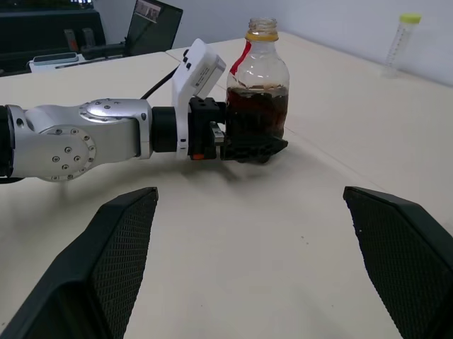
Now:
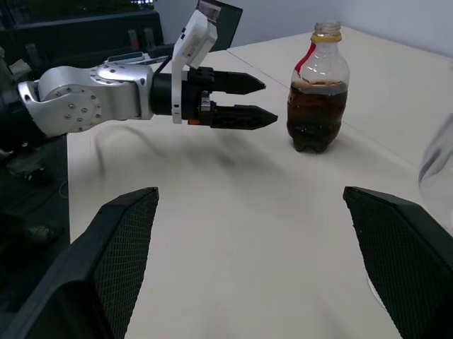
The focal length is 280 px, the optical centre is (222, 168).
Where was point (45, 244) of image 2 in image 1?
out of view
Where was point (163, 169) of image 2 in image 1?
[81, 191]
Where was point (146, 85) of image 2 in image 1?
moved
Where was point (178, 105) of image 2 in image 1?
moved
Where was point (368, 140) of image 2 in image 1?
[312, 147]
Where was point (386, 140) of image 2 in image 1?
[330, 147]
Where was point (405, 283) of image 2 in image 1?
on the gripper
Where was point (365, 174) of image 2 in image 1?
[311, 186]
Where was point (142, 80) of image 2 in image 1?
moved
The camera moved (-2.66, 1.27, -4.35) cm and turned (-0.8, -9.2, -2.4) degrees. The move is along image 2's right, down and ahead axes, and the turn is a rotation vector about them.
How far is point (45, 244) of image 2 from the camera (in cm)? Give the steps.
In image 1: out of view, so can't triangulate
Depth by eye ≈ 108.1 cm
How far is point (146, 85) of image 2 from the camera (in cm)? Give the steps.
In image 1: it moved, so can't triangulate
Depth by eye ≈ 30.0 cm
